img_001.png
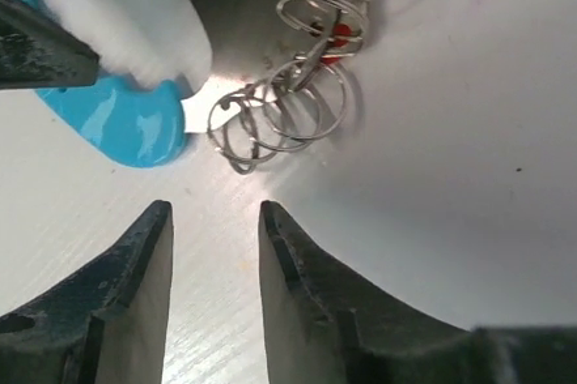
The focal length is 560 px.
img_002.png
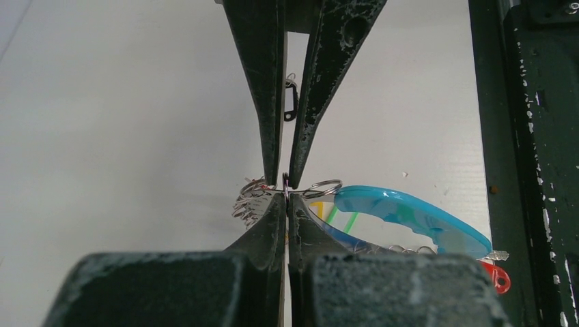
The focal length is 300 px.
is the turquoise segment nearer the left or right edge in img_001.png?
Left
